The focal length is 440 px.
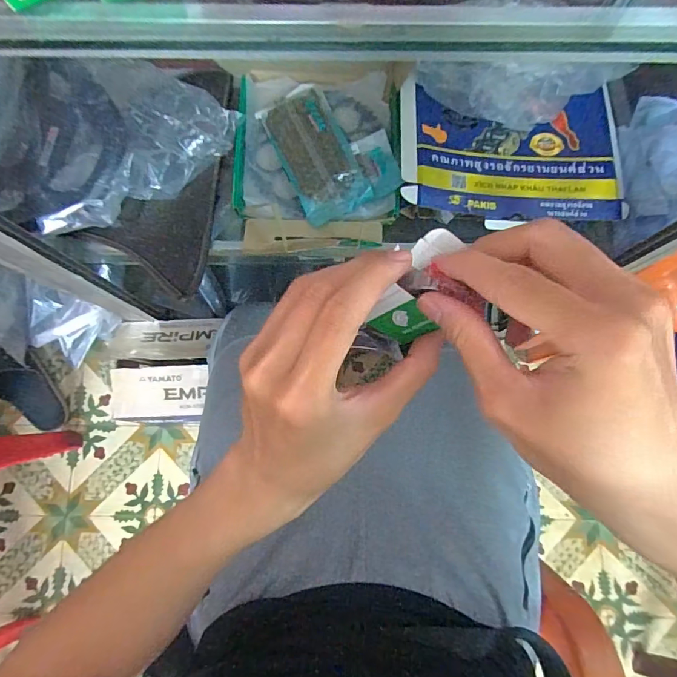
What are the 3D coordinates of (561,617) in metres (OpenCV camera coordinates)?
(0.226, 0.283, 0.444)

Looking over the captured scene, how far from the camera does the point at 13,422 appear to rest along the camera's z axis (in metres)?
0.962

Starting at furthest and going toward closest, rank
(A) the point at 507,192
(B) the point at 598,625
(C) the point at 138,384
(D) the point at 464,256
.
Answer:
1. (C) the point at 138,384
2. (A) the point at 507,192
3. (B) the point at 598,625
4. (D) the point at 464,256

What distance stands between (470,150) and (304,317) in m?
0.479

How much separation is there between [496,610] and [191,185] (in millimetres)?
620

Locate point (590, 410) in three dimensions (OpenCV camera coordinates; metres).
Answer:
(0.096, 0.027, 0.166)

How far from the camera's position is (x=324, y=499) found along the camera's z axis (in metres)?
0.458

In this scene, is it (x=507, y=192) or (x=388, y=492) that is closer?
(x=388, y=492)

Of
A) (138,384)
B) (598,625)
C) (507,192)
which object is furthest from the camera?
(138,384)

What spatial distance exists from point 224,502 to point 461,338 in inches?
6.80

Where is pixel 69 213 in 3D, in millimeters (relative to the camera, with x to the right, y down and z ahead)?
(-323, -150, 526)

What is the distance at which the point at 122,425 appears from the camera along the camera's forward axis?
3.215 feet

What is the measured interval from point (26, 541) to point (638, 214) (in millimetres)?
1261

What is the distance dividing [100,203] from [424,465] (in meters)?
0.488

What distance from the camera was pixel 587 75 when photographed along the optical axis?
20.88 inches

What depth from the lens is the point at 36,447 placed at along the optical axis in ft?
3.099

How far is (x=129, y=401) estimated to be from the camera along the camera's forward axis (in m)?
0.823

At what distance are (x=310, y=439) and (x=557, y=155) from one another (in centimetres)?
56.2

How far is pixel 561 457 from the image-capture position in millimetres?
180

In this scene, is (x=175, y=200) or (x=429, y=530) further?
(x=175, y=200)

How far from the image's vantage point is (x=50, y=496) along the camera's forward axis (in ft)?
3.129

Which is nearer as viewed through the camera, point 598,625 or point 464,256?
point 464,256

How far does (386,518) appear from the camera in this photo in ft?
1.465
